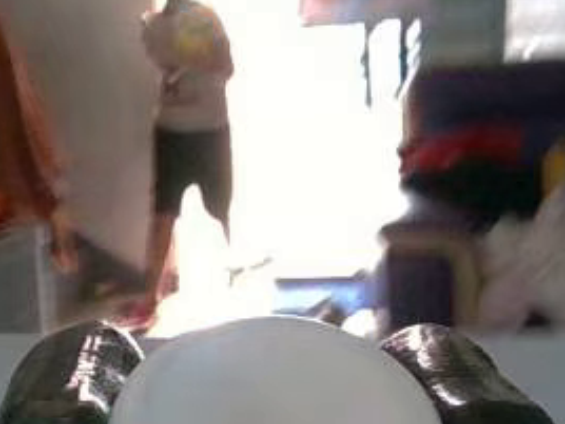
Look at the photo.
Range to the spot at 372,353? About 0.079 metres
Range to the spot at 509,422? About 0.071 metres
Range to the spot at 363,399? About 0.073 metres
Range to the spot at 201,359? About 0.075 metres
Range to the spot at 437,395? About 0.077 metres
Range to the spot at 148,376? About 0.073 metres
